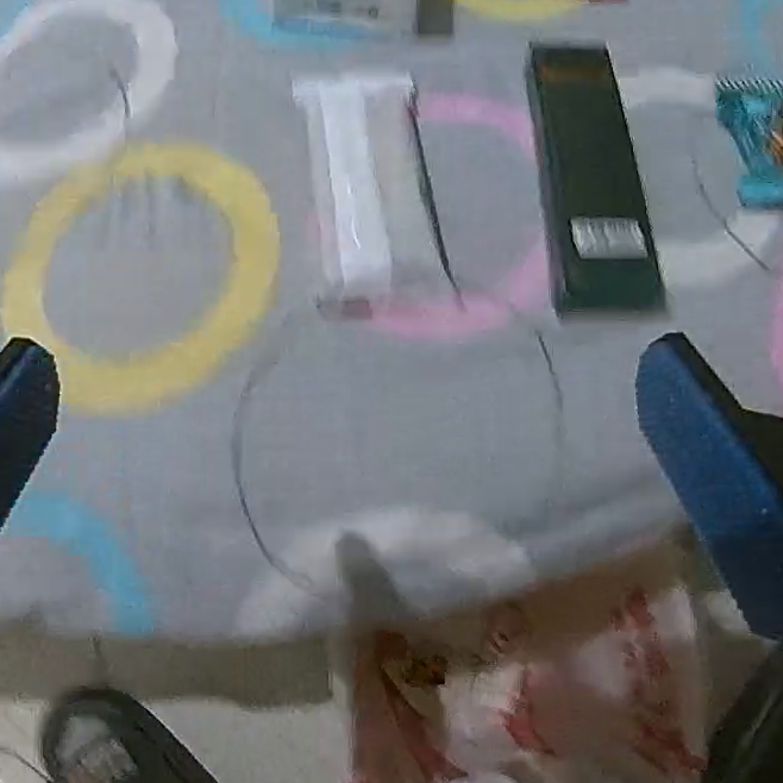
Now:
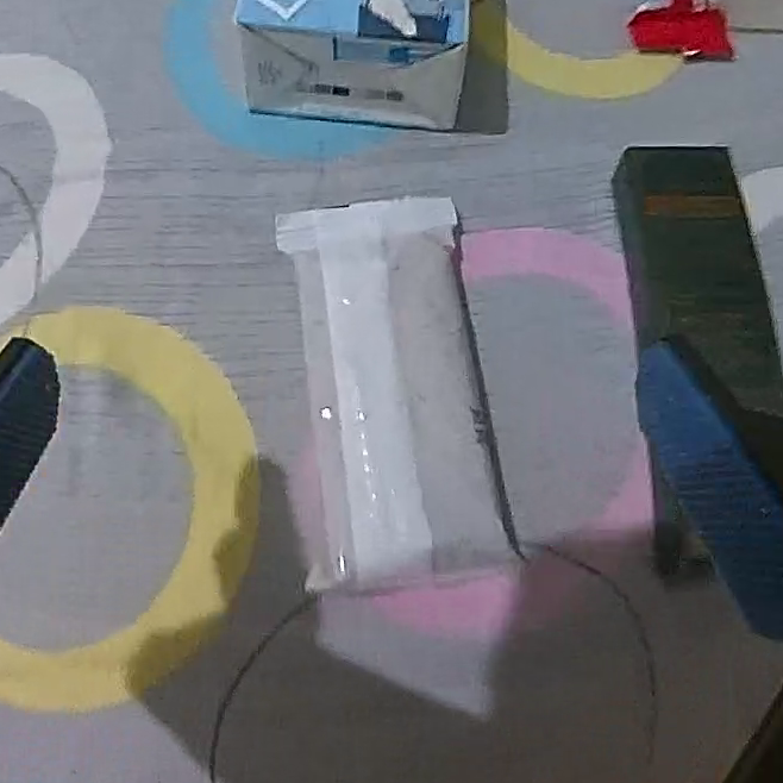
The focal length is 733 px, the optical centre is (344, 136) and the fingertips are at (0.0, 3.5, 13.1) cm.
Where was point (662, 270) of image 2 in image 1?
[550, 114]
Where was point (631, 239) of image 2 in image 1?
[534, 104]
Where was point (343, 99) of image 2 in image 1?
[337, 12]
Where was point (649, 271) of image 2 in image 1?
[542, 115]
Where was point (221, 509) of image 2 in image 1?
[252, 254]
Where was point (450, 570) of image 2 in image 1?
[405, 285]
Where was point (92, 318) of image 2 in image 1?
[165, 144]
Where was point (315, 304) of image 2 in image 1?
[318, 129]
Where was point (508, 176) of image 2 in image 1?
[452, 64]
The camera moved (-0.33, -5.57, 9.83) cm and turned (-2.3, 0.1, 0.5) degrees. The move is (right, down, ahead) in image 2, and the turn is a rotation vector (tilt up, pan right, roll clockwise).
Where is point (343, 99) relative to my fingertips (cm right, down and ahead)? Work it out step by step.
In image 1: (337, 12)
Lens distortion: small
Corrected for the turn = (337, 12) rotated by (2.3, -0.1, -0.5) degrees = (334, -18)
Shift in y = -18 - 99 = -117 px
Pixels from centre = -18 - 136 = -154 px
Depth = (focal length * move down - pixels from centre * move ahead) / shift = (733 * (-5.57) - (-154) * 9.83) / (-117) = (-4082.81 - (-1513.82)) / (-117) = -2568.99 / (-117) = 22.0 cm
Right of the camera = (x - centre x) * depth / focal length = (343 - 344) * 22.0 / 733 = 0.0 cm
Down from the camera = (y - centre y) * depth / focal length = (99 - 136) * 22.0 / 733 = -1.1 cm
From the fingertips = (right, down, depth) - fingertips = (0.0, -1.1, 22.0) - (0.0, 3.5, 13.1) = (0.0, -4.6, 8.9) cm
Is that point where the fingertips would close? no
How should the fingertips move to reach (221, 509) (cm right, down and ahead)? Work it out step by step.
In image 1: (252, 254)
Lens distortion: too large to triangulate
Estimated depth ~ 15.6 cm
Right of the camera ~ -2.9 cm
Down from the camera ~ 8.8 cm
From the fingertips = (right, down, depth) - fingertips = (-2.9, 8.8, 15.6) - (0.0, 3.5, 13.1) = (-2.9, 5.3, 2.5) cm
Is that point where the fingertips would close? no
